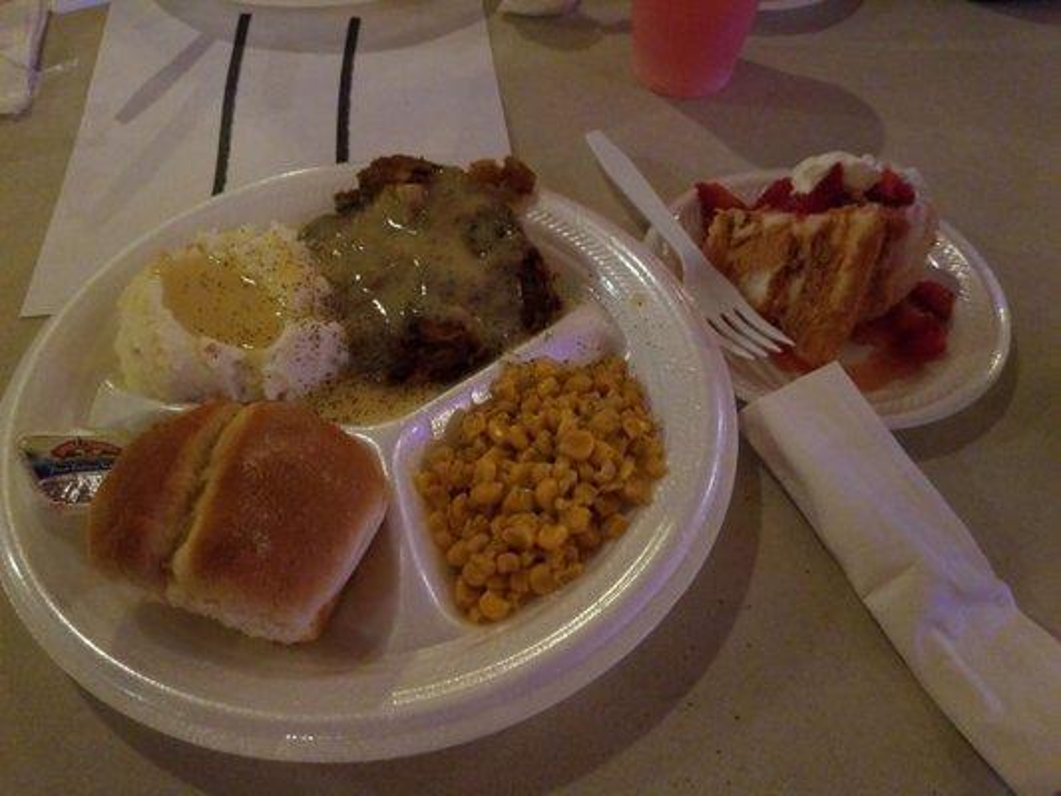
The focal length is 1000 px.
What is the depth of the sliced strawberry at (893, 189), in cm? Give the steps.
Edge pixels: (879, 174), (914, 200)
True span ≈ 1.8 cm
Span in pixels = √((914 − 879)² + (200 − 174)²) = 44 px
Depth = focal length × true span / span in pixels = 1000 × 1.8 / 44 = 40.9 cm
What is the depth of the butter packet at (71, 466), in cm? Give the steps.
Edge pixels: (19, 449), (122, 449)
True span ≈ 3.5 cm
Span in pixels = 122 − 19 = 103 px
Depth = focal length × true span / span in pixels = 1000 × 3.5 / 103 = 34.0 cm
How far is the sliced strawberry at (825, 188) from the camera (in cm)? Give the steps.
Edge pixels: (796, 210), (844, 173)
True span ≈ 2.4 cm
Span in pixels = √((844 − 796)² + (210 − 173)²) = 61 px
Depth = focal length × true span / span in pixels = 1000 × 2.4 / 61 = 39.3 cm
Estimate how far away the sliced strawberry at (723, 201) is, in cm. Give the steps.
Edge pixels: (702, 222), (746, 204)
True span ≈ 2.1 cm
Span in pixels = √((746 − 702)² + (222 − 204)²) = 48 px
Depth = focal length × true span / span in pixels = 1000 × 2.1 / 48 = 43.8 cm
